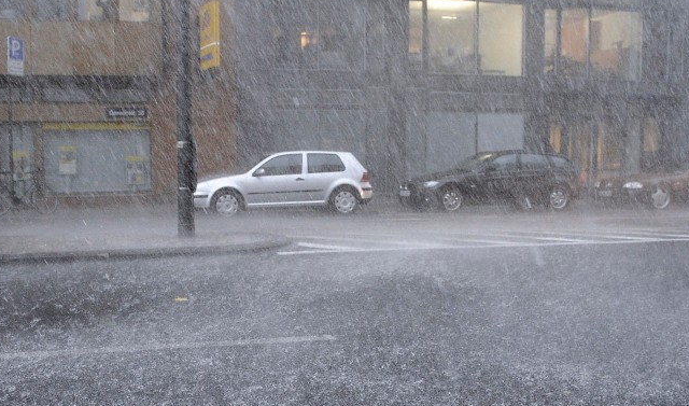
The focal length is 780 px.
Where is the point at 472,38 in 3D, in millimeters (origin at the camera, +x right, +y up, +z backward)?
(4039, 5194, -25231)

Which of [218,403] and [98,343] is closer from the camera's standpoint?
[218,403]

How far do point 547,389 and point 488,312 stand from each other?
212 centimetres

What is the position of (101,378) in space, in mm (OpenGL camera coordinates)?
(-1415, -1023, -4454)

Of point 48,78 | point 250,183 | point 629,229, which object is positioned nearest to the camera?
point 629,229

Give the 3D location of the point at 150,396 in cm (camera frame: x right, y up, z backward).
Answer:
(-105, -104, -411)

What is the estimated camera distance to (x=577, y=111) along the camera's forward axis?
26.7m

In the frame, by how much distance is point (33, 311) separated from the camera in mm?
6526

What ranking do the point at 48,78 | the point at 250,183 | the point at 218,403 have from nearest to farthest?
the point at 218,403 → the point at 250,183 → the point at 48,78

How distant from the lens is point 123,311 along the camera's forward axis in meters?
6.52

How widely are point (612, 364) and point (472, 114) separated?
21.1m

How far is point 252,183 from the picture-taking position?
1832cm

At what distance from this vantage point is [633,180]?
2076cm

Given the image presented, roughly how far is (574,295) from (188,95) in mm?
6900

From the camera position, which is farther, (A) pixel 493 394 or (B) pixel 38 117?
(B) pixel 38 117

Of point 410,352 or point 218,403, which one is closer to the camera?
point 218,403

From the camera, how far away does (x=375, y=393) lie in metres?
4.12

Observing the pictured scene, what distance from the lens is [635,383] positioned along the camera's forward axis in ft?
14.1

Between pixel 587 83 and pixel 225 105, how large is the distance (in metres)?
12.1

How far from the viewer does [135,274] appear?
8.79m

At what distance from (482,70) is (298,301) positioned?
65.0 ft

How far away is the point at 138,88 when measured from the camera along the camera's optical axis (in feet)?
74.2

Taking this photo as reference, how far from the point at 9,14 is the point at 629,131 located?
65.7ft
